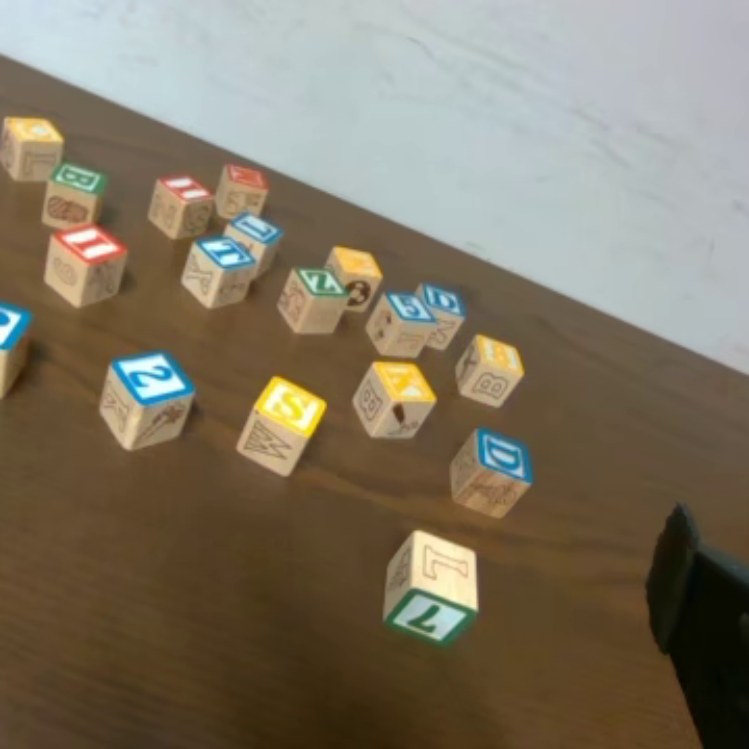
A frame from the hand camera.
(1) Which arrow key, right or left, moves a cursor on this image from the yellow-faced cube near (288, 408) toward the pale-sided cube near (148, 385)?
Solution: left
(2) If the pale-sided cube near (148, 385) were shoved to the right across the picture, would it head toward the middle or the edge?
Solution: the middle
